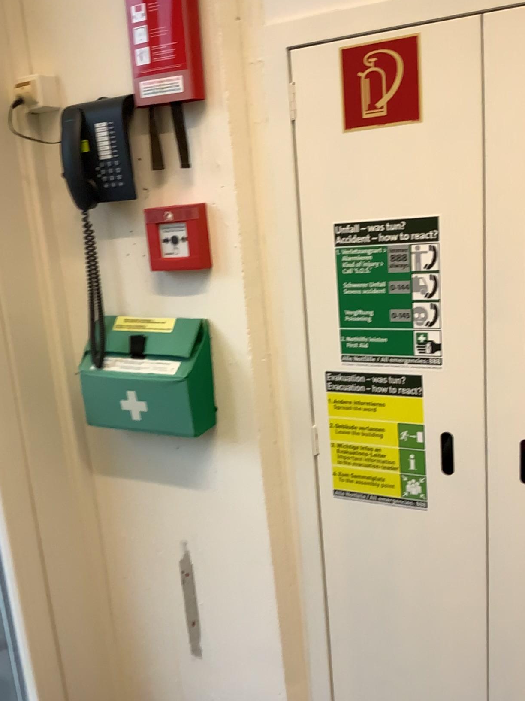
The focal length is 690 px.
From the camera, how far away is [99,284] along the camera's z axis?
1.58m

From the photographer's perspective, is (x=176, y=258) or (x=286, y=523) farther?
(x=286, y=523)

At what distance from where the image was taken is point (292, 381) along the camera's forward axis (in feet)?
4.83

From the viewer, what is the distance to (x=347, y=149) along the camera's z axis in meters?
1.29

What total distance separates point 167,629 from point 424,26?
4.91ft

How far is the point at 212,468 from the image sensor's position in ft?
5.08

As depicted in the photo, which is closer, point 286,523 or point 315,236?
point 315,236

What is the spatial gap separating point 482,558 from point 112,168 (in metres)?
1.09

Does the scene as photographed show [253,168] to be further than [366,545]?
No

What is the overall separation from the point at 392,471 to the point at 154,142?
84cm

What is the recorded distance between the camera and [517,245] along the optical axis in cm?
121

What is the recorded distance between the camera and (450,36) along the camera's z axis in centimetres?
117

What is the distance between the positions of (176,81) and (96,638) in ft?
4.63

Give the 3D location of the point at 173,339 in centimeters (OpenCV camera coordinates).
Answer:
(-19, -2, 147)

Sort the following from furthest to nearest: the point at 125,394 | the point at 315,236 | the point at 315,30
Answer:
the point at 125,394 → the point at 315,236 → the point at 315,30

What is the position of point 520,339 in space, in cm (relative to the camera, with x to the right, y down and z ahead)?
(46, -2, 124)

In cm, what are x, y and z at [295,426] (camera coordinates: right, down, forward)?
(7, 16, 150)

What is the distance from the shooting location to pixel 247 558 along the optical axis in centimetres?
159

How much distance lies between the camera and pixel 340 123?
50.6 inches

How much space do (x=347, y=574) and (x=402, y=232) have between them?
2.47 feet

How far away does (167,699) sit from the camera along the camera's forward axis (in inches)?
72.3

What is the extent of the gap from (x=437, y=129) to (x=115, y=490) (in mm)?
1111

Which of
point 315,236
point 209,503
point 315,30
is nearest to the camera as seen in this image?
point 315,30
